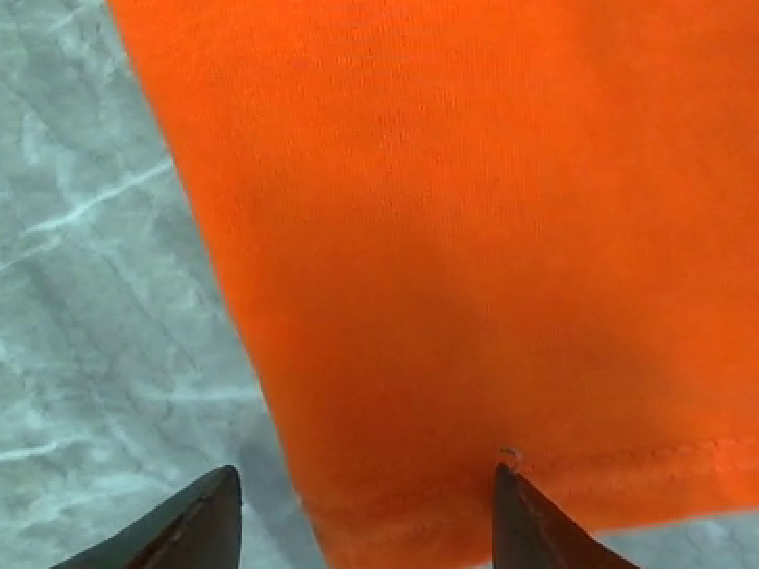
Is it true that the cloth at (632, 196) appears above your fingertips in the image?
Yes.
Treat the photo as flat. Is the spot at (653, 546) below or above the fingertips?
In the photo, the spot at (653, 546) is below the fingertips.
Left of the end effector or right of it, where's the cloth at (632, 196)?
Right, no doubt.
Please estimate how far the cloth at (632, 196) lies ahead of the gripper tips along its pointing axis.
Approx. 1.7 centimeters.
